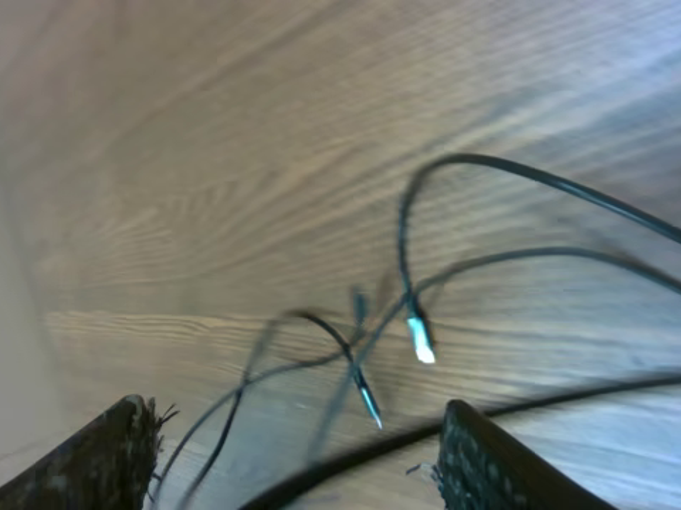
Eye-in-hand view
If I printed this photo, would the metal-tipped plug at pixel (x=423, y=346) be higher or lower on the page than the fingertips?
higher
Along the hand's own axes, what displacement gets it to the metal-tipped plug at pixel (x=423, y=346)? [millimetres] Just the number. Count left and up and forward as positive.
[-78, -112, 180]
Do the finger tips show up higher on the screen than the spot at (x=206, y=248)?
no
